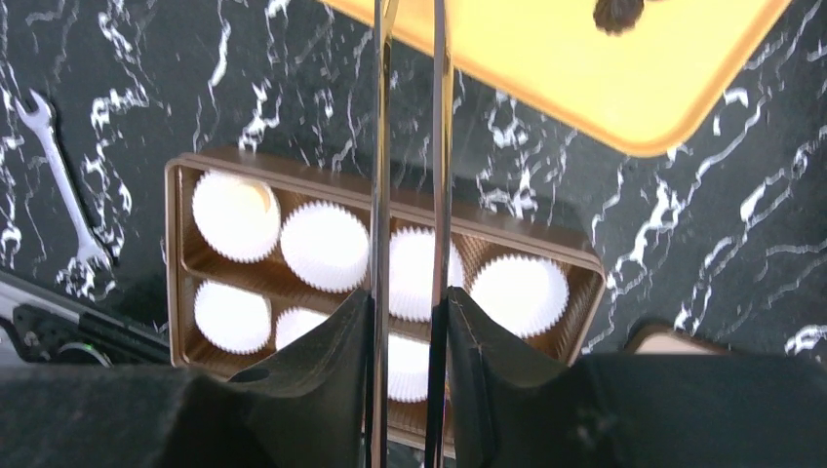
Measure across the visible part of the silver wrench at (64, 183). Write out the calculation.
Real size ≈ 15.1 cm
Opposite edges: (34, 107), (97, 263)
Size in pixels = √((97 − 34)² + (263 − 107)²) = 168 px
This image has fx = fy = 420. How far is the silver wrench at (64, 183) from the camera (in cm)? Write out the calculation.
Depth = focal length × real size ÷ size in pixels = 420 × 15.1 ÷ 168 = 37.8 cm
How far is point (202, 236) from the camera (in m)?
0.351
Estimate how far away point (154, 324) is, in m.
0.439
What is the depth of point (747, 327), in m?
0.333
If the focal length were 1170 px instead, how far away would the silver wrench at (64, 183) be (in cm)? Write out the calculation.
Depth = focal length × real size ÷ size in pixels = 1170 × 15.1 ÷ 168 = 105.2 cm
